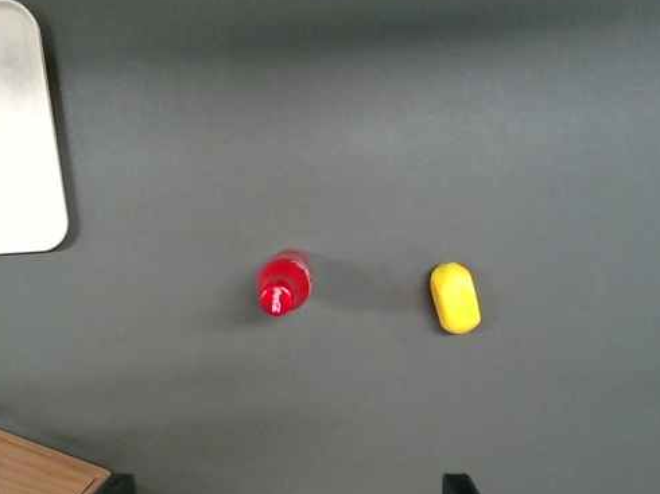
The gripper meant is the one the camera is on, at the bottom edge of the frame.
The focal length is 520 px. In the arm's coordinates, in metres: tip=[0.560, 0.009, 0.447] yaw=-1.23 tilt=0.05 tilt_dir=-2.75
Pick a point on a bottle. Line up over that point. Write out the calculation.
Bottle: pixel (284, 281)
Spot straight below the gripper: (307, 290)
Gap right in the image ≈ -0.022 m
Gap up in the image ≈ 0.014 m
Image right, in the arm's axes = (cos(yaw), sin(yaw)) = (cos(-1.23), sin(-1.23)) = (0.334, -0.942)
Image up, in the arm's axes = (-sin(yaw), cos(yaw)) = (0.942, 0.334)
Move = gap right × image right + gap up × image up = -0.022 × (0.334, -0.942) + 0.014 × (0.942, 0.334) = (0.006, 0.025) m
Goal = tip + move = (0.560, 0.009) + (0.006, 0.025) = (0.566, 0.034) m
Distance to move = √(0.006² + 0.025²) = 0.026 m
Already lined up (within 0.02 m)? 0.026 ≥ 0.02, so no
